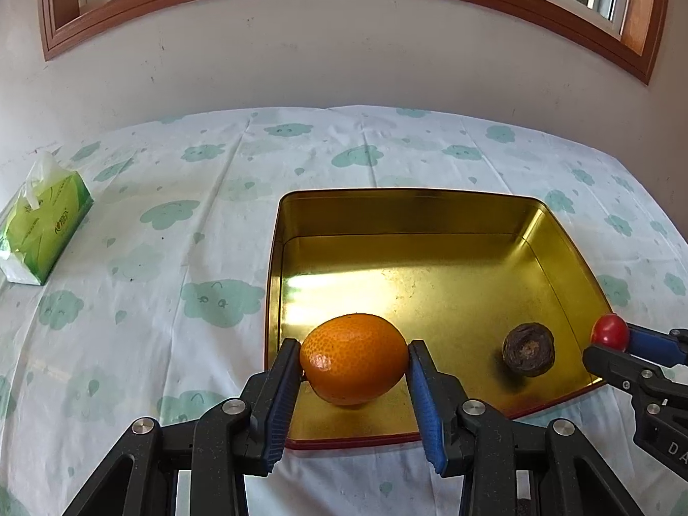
In reality, the orange citrus fruit at pixel [355, 356] is 1.5 inches wide.
The range from the camera to the orange citrus fruit at pixel [355, 356] is 4.1 inches.
